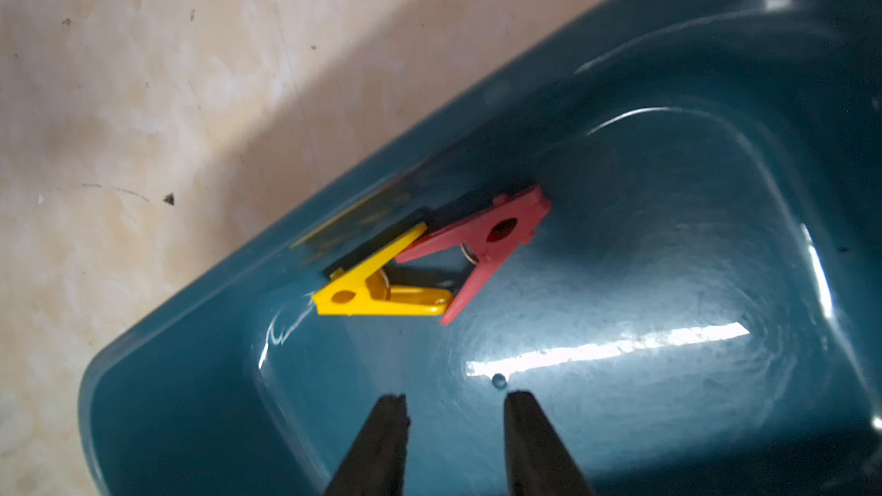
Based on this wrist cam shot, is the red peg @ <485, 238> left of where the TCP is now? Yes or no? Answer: No
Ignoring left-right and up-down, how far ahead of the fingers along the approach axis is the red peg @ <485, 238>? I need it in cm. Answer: 4.4 centimetres
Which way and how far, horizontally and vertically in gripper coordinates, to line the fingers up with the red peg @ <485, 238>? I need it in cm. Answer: Right by 1.1 centimetres and up by 2.5 centimetres
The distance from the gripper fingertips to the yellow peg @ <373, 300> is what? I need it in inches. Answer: 2.2 inches
